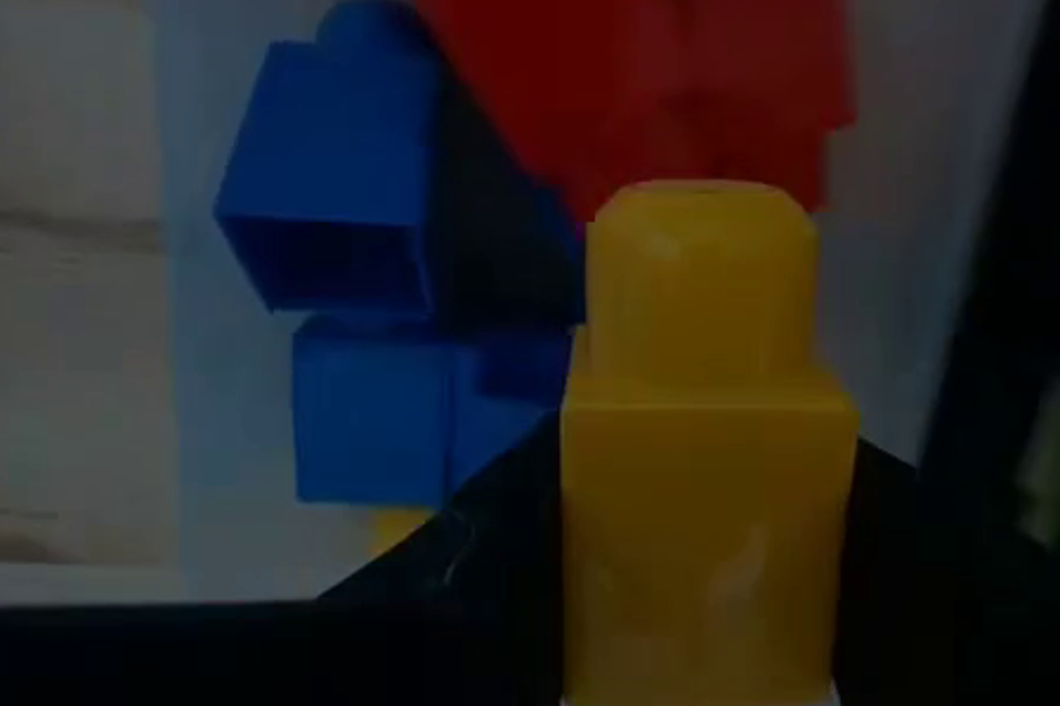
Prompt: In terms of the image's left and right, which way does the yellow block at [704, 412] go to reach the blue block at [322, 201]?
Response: left

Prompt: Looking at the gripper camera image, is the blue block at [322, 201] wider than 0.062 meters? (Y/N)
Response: N

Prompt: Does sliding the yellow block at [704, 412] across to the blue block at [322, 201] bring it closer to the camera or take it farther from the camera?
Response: farther

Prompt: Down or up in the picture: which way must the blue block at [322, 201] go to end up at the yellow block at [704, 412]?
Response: down

